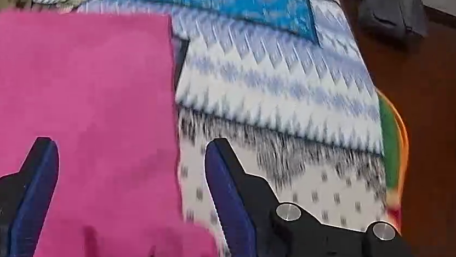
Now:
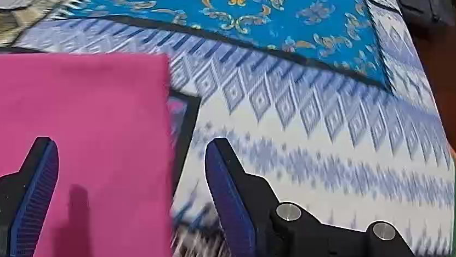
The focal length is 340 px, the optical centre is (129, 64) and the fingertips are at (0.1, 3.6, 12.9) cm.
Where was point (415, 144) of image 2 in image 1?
[338, 76]
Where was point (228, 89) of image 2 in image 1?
[206, 36]
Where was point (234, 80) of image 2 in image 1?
[210, 31]
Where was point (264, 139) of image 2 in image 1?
[229, 63]
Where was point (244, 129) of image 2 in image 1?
[216, 56]
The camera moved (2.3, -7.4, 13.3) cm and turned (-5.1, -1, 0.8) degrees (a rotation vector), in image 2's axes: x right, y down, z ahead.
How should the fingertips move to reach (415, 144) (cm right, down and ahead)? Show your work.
Same point in image 1: (338, 76)
Lens distortion: too large to triangulate
Depth by eye ≈ 17.3 cm
Right of the camera ≈ 20.6 cm
Down from the camera ≈ 5.8 cm
From the fingertips = (right, down, depth) − fingertips = (20.6, 5.8, 17.3) − (0.1, 3.6, 12.9) = (20.5, 2.2, 4.4) cm
Between the fingers? no
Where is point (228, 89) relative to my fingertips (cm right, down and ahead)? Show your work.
Same point in image 1: (206, 36)
Lens distortion: small
With the camera's turn undone = (206, 36) rotated by (5.1, 1, -0.8) degrees = (213, 4)
Parallax in y = 4 − 89 = -85 px
Pixels from centre = 4 − 64 = -60 px
Depth = (focal length × move down − pixels from centre × move ahead) ÷ parallax = (340 × (-7.4) − (-60) × 13.3) ÷ (-85) = (-2516 − (-798)) ÷ (-85) = -1718 ÷ (-85) = 20.2 cm
Right of the camera ≈ 6.1 cm
Down from the camera ≈ 1.6 cm
From the fingertips = (right, down, depth) − fingertips = (6.1, 1.6, 20.2) − (0.1, 3.6, 12.9) = (6.0, -2.0, 7.3) cm
Between the fingers? no
